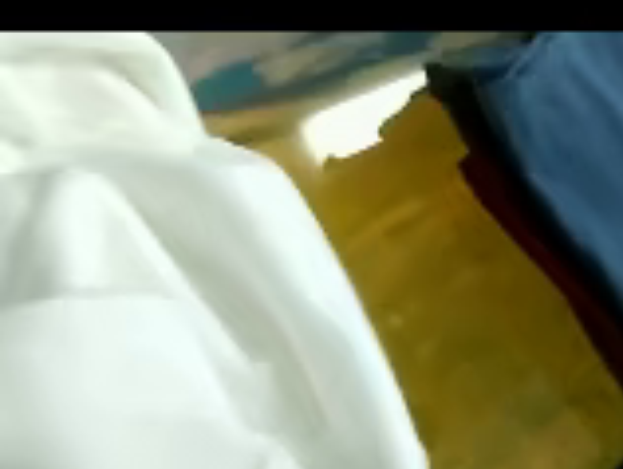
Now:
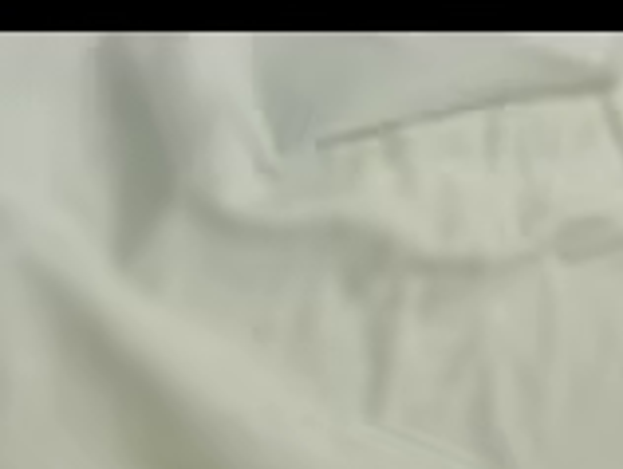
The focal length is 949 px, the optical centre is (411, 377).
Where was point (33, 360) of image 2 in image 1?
out of view
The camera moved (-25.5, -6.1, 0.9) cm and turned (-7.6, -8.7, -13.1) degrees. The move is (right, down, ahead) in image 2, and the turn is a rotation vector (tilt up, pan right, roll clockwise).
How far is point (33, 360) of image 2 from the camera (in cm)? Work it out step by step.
Match in image 1: out of view, so can't triangulate
Depth ≈ 28.7 cm
